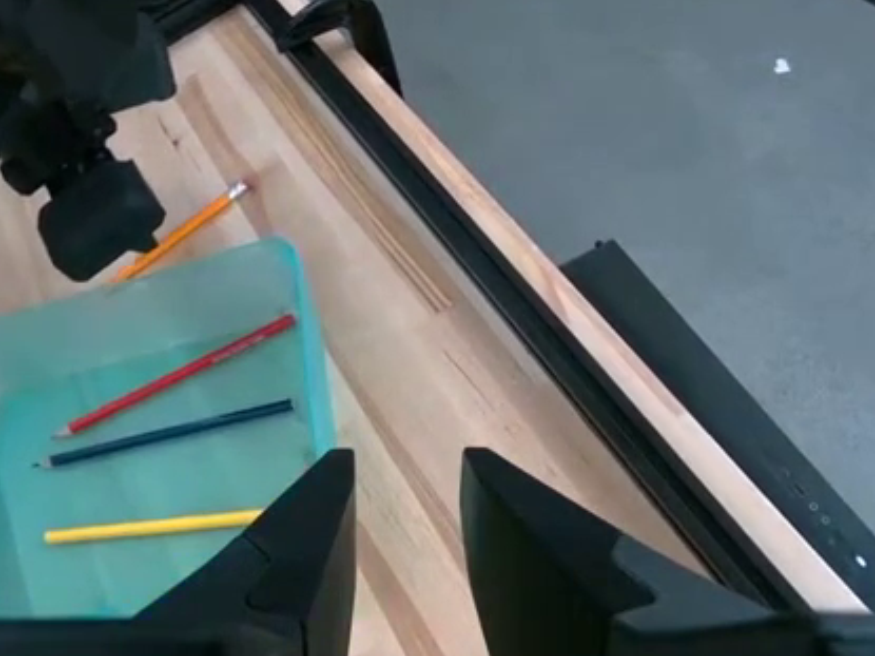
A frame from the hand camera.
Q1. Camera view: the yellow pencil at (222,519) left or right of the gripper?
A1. left

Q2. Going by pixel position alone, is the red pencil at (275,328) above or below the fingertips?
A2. above

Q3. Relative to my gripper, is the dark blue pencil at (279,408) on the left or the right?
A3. left

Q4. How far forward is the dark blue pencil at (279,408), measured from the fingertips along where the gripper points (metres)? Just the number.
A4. 0.281

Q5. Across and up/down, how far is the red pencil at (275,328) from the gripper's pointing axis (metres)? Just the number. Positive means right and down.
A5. -0.060, 0.079

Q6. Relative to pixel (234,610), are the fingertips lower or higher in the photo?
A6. higher

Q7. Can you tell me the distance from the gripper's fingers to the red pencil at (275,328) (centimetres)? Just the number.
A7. 33.9

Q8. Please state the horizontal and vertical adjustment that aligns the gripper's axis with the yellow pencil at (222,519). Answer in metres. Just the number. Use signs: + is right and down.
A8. -0.084, 0.166

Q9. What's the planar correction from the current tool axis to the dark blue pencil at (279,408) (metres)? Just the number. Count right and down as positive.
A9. -0.054, 0.116

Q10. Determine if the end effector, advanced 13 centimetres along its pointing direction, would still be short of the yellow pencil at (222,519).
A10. yes

